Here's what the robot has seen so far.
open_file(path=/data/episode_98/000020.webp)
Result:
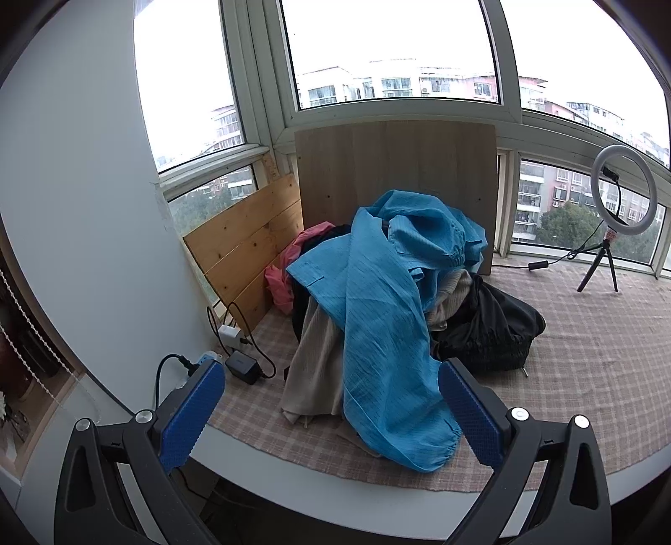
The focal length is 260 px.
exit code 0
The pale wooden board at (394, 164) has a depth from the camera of 22.5 in.
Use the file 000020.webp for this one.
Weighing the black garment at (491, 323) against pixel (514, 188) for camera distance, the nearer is the black garment at (491, 323).
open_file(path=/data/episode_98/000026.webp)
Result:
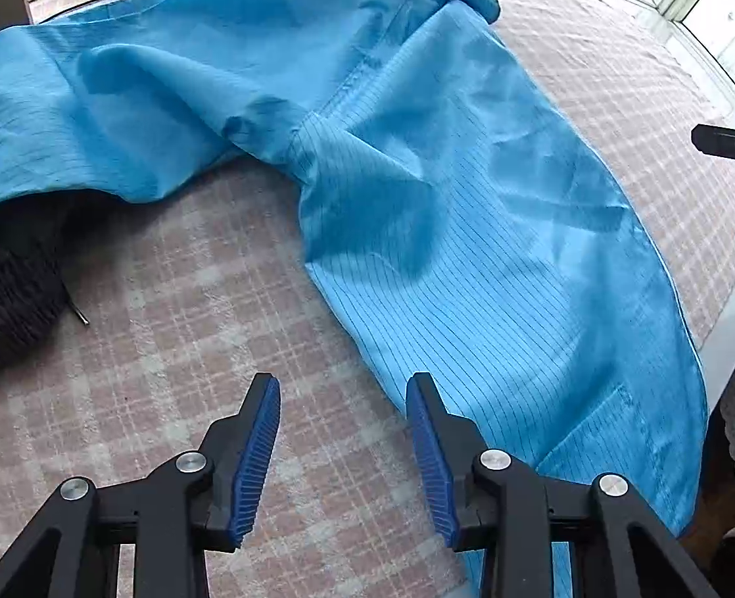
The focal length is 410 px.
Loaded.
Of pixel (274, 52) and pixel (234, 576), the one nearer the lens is pixel (234, 576).
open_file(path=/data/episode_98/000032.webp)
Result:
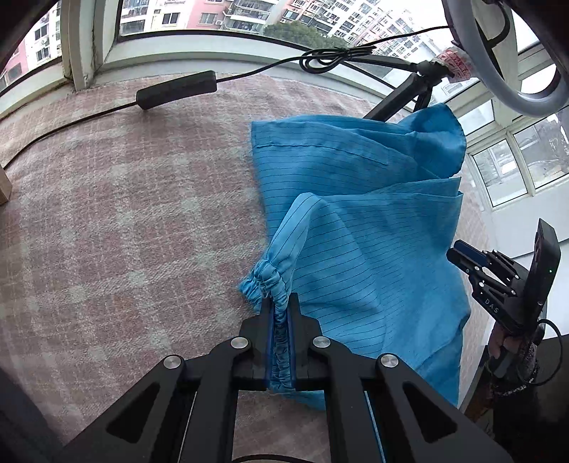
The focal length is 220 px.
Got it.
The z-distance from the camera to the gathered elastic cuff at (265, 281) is 4.4 in.
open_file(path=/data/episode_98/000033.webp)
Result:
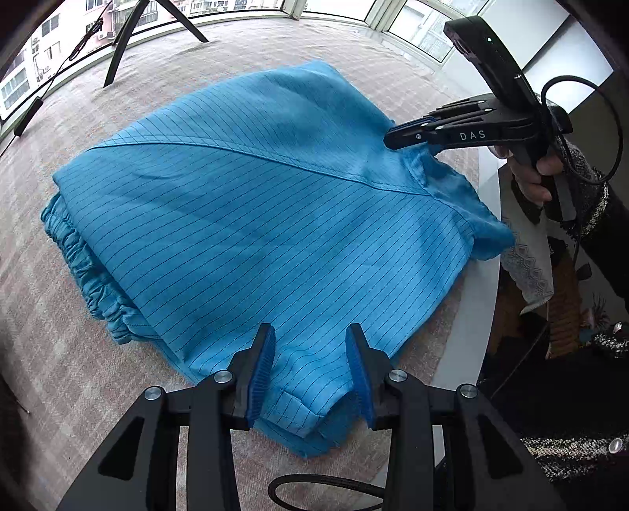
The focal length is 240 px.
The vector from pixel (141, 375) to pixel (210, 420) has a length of 6.1 in.
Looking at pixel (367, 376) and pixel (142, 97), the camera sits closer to pixel (367, 376).
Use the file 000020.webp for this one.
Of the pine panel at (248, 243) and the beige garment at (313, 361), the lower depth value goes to the beige garment.
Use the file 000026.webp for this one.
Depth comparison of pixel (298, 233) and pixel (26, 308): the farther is pixel (298, 233).
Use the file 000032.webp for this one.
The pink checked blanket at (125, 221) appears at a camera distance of 4.9 in.
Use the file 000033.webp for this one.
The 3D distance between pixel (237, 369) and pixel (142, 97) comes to 16.9 in.
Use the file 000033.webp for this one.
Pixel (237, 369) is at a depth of 3.2 in.
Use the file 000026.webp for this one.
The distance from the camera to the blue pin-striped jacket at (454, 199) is 9.4 in.
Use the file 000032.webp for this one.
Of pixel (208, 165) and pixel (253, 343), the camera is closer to pixel (253, 343).
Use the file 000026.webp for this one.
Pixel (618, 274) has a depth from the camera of 9.4 in.
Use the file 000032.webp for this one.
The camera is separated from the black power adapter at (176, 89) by 5.2 in.
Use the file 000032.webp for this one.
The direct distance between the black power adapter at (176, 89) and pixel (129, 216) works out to 4.3 in.
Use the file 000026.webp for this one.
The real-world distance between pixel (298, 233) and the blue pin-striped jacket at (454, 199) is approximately 3.8 in.
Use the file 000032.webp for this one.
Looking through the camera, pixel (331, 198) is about 6.2 in away.
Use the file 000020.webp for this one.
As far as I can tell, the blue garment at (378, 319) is 12.4 in from the camera.
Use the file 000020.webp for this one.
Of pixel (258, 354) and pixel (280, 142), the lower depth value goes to pixel (258, 354).
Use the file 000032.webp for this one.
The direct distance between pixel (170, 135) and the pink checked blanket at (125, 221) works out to 3.3 in.
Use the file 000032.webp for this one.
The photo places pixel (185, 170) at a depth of 6.2 in.
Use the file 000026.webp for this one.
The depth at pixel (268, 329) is 8.4 in.
